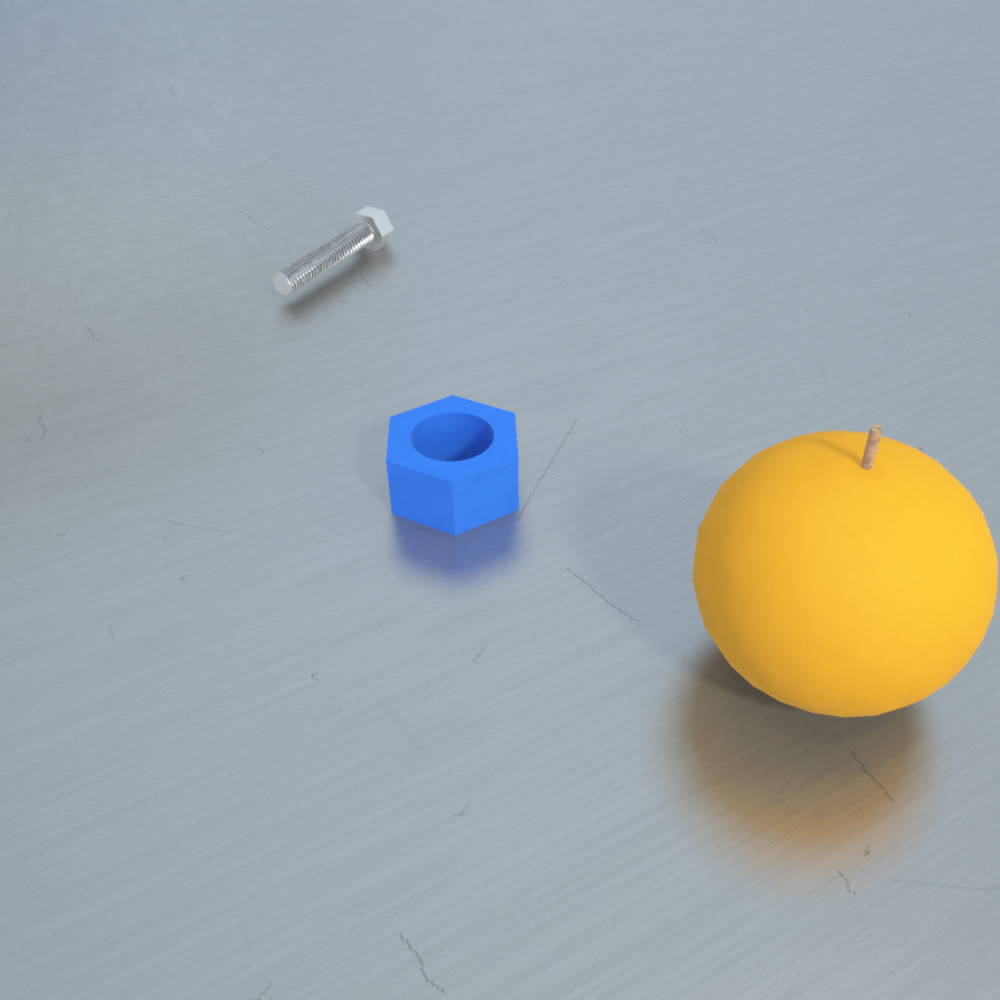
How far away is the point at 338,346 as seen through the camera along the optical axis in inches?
15.23

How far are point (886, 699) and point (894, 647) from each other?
16 mm

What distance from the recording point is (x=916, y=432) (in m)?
0.338

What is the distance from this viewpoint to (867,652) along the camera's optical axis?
0.697 ft

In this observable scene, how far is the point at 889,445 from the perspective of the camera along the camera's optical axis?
231 millimetres

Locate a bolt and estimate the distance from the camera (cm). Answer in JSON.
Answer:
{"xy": [331, 254], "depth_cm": 42.5}

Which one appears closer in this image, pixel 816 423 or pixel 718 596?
pixel 718 596

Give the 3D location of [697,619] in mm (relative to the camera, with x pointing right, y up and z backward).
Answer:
(53, -32, -274)

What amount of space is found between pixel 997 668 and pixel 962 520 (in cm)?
6.3

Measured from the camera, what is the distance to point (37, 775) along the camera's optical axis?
23.9cm

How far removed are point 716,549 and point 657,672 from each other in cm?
4.5

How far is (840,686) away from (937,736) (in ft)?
0.140

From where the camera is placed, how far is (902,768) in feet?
0.776

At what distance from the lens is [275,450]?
0.336 meters

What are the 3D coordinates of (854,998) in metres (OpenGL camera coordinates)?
(0.068, -0.096, -0.196)

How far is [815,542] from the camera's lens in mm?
214

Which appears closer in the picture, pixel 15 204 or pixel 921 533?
pixel 921 533

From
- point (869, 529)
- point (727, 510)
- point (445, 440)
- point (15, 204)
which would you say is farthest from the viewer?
point (15, 204)
